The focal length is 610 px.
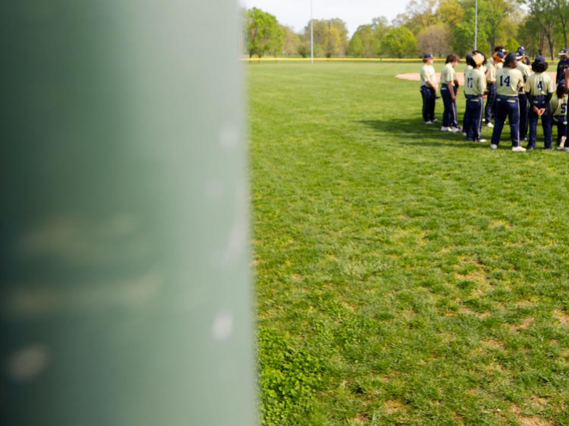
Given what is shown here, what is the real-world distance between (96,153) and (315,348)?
4.62m

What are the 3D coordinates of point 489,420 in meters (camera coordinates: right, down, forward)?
(1.35, 1.37, 3.96)

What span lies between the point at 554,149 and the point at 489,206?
4.90 m

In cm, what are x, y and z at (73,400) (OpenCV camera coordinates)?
(-18, 16, 51)

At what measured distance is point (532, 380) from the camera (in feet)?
14.4

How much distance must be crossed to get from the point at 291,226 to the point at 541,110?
675 cm

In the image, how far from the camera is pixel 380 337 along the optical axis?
5.08 meters

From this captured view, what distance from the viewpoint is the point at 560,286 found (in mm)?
5984

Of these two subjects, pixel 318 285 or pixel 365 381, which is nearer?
pixel 365 381

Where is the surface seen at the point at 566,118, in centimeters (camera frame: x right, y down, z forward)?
(576, -194, 1220)

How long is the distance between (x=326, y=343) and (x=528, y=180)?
6666mm

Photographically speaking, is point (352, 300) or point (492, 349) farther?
point (352, 300)

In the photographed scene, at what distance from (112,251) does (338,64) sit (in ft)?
255

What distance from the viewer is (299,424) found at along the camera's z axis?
13.1 feet

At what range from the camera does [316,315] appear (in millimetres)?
5503

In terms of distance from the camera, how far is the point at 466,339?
197 inches

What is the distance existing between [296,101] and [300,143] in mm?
10523

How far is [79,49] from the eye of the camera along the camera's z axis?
47cm

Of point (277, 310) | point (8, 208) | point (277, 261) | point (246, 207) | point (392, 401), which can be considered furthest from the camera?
point (277, 261)

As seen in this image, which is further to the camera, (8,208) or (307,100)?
(307,100)

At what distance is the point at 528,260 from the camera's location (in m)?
6.69

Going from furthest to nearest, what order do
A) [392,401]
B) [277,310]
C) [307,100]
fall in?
[307,100]
[277,310]
[392,401]

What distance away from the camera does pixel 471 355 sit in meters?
4.76
